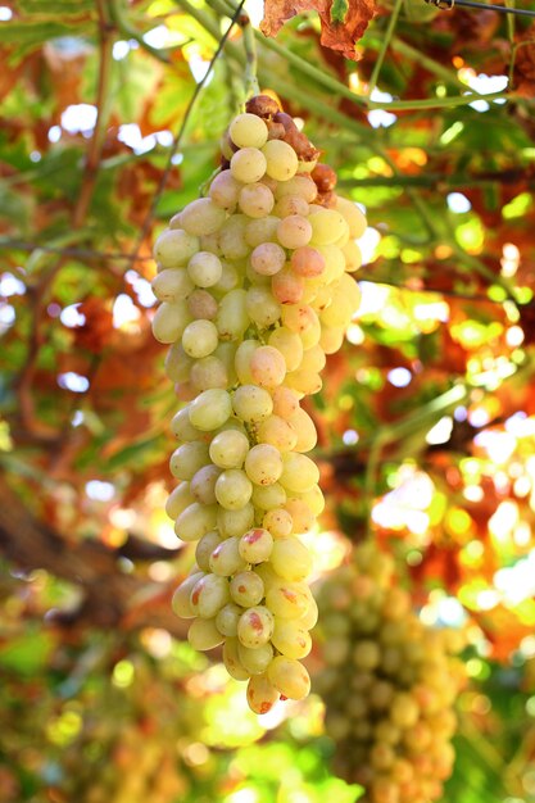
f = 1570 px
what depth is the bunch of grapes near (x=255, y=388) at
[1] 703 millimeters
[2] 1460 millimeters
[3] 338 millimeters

1

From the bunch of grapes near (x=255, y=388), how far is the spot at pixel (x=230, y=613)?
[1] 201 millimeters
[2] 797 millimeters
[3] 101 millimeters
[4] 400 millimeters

3

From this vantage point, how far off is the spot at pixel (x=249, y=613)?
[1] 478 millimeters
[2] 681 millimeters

2

